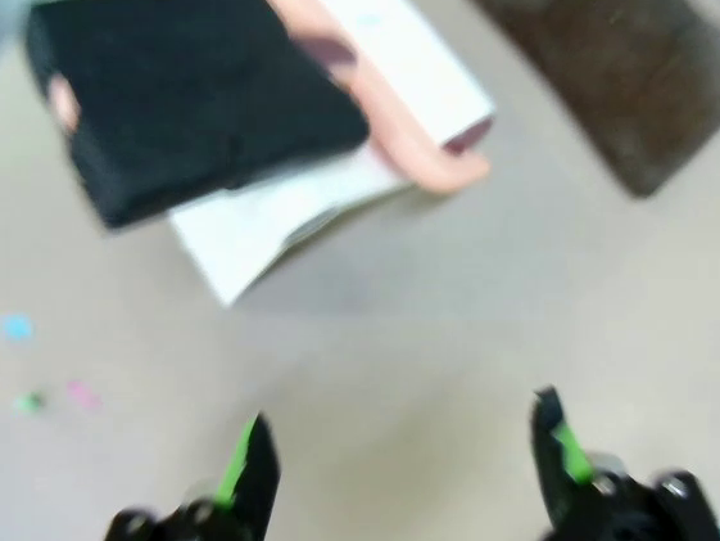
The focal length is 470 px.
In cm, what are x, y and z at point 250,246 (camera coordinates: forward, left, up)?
(19.8, 4.7, 1.1)

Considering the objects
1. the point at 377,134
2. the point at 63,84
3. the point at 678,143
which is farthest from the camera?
the point at 678,143

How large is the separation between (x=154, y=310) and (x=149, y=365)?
0.103ft

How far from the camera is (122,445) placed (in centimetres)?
23.7

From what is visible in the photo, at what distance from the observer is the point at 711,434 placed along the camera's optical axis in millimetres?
233

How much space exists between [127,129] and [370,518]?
0.750 ft

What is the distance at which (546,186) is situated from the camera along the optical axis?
9.29 inches

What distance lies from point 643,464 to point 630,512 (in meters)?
0.210

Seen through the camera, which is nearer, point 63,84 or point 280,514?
point 63,84

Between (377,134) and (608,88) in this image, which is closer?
(377,134)

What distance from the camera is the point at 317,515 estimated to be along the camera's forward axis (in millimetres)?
235

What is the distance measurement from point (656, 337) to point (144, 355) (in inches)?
11.58

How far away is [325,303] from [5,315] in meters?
0.212

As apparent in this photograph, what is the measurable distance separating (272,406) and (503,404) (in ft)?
0.403

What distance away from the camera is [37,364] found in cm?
23.9

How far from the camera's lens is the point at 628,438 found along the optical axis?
234 millimetres

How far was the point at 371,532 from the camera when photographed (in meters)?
0.235

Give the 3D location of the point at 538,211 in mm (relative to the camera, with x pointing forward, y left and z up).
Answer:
(236, -96, 31)

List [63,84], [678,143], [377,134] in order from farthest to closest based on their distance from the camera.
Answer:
[678,143] > [377,134] > [63,84]

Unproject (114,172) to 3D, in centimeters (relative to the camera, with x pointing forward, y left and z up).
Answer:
(8.9, 5.2, 2.1)

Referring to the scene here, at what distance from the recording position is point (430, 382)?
0.235 metres

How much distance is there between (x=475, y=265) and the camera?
236mm

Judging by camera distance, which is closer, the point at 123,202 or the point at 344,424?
the point at 123,202
